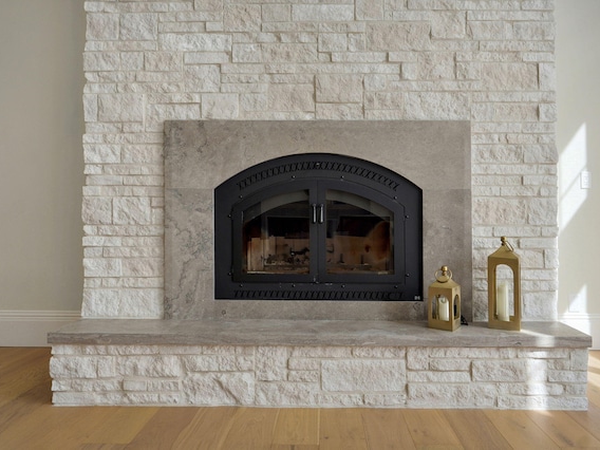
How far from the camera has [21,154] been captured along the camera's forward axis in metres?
3.19

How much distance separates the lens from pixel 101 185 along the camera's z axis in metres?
2.67

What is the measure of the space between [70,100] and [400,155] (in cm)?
207

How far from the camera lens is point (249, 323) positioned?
2492 millimetres

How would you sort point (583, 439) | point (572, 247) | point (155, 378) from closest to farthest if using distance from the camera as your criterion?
1. point (583, 439)
2. point (155, 378)
3. point (572, 247)

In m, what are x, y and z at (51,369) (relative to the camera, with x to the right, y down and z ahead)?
(-1.13, 0.65, 2.31)

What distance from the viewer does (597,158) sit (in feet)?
9.97

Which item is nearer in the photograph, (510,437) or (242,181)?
(510,437)

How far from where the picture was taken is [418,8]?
2.59 metres

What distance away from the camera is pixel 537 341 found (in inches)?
86.0

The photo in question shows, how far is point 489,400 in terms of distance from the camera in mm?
2212

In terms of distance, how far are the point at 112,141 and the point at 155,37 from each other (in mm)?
589

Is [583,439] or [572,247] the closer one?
[583,439]

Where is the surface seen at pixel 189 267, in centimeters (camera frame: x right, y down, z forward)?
(-58, 22, 264)

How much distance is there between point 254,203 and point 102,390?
3.74 feet

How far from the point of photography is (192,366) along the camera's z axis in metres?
2.29

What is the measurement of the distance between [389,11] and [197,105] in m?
1.12

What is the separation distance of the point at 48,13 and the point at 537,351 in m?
3.36

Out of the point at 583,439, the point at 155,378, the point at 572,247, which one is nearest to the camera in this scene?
the point at 583,439

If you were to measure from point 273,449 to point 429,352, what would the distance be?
2.69 ft

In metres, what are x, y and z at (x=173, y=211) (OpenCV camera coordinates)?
(-0.66, -0.07, 2.65)

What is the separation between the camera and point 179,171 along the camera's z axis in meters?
2.65

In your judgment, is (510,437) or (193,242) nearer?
(510,437)
